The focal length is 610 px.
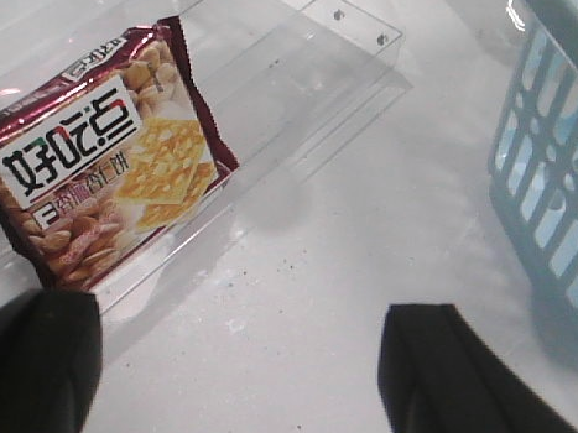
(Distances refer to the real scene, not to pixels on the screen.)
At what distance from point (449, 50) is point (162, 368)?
1.108ft

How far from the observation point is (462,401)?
0.086 m

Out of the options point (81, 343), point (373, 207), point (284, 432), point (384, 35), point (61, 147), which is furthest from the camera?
point (384, 35)

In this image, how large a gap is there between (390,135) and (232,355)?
203mm

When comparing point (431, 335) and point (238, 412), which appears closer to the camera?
point (431, 335)

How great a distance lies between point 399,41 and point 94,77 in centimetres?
28.4

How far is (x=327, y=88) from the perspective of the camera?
1.575 feet

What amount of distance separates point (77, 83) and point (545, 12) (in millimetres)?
223

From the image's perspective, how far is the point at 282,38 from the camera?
1.674 ft

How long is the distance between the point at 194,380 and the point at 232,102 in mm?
220

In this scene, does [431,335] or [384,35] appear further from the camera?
[384,35]

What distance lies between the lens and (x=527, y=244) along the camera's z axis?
385 millimetres

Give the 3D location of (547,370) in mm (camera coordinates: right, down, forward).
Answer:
(146, 87, 361)

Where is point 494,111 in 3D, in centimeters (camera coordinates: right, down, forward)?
(15.3, -7.9, 46.7)

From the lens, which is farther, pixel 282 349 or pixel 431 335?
pixel 282 349

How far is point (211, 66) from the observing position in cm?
49.3

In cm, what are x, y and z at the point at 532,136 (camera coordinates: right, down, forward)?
(13.3, -4.4, 34.3)

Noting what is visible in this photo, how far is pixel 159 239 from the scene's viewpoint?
39.7 cm

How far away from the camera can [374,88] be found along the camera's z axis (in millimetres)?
481

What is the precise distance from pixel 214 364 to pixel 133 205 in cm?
10.5

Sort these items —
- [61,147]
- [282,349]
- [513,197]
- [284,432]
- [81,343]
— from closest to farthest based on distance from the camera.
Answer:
[81,343], [61,147], [284,432], [282,349], [513,197]

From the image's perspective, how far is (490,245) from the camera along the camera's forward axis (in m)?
0.404

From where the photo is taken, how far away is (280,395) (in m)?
0.348
